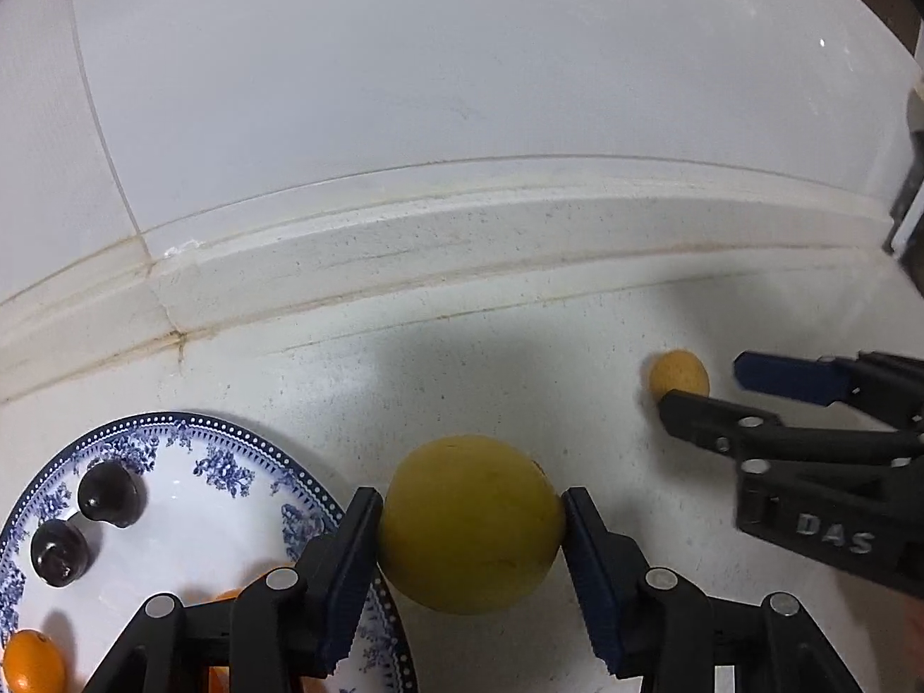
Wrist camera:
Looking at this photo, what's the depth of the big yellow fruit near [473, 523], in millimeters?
Approximately 89 millimeters.
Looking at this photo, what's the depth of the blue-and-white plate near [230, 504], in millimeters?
Approximately 139 millimeters.
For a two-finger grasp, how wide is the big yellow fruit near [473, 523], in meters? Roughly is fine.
It's about 0.04 meters across.
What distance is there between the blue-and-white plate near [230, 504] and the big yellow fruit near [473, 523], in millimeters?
Around 104 millimeters.
